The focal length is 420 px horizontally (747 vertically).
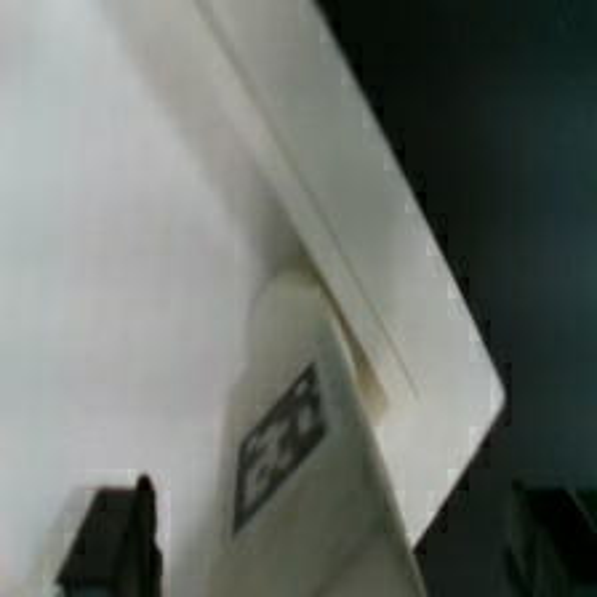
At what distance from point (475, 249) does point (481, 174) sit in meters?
0.015

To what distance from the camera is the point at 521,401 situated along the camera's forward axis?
0.162 m

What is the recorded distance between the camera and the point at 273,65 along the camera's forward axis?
10.7 centimetres

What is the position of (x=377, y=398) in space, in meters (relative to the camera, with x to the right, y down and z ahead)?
(0.022, 0.017, 0.124)

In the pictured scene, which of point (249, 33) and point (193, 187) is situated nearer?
point (249, 33)

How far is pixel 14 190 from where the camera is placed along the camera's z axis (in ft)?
0.418

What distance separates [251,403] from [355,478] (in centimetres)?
4.1

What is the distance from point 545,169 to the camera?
150 millimetres

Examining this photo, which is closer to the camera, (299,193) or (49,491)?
(299,193)

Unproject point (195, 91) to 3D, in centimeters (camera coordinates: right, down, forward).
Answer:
(-3.3, -3.5, 12.9)

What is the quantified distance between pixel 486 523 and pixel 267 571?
13.2 centimetres

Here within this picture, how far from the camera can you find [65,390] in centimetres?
13.8

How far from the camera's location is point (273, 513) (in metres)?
0.073

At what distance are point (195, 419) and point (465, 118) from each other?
0.357 ft

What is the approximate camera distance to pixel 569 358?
16.2cm

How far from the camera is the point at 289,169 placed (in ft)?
0.366

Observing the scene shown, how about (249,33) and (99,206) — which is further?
(99,206)

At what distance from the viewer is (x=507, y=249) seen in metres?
0.153

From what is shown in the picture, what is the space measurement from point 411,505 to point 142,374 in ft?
0.295

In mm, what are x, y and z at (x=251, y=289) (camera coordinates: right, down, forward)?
(-17, -1, 140)
